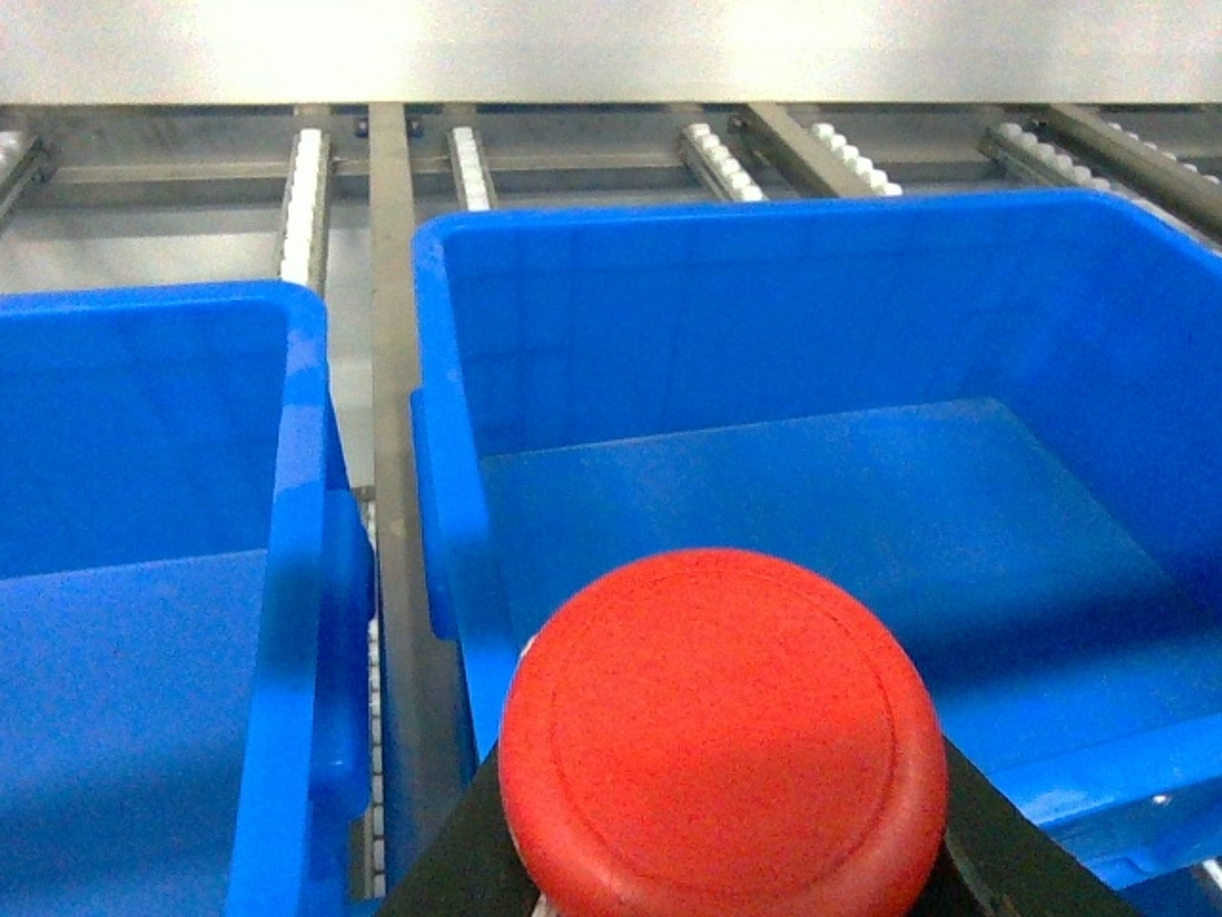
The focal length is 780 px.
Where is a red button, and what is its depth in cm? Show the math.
Pixel: (724, 736)
Edges: (501, 732), (940, 732)
Size in the image = 940 - 501 = 439 px
True size ≈ 3.8 cm
Depth = focal length · true size / size in the image = 780 · 3.8 / 439 = 6.8 cm
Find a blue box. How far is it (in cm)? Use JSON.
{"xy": [802, 239], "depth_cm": 42.6}
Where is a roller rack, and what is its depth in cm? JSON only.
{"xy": [470, 161], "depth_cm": 83.8}
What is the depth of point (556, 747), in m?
0.07
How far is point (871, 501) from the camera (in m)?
0.49
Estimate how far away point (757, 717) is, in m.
0.07
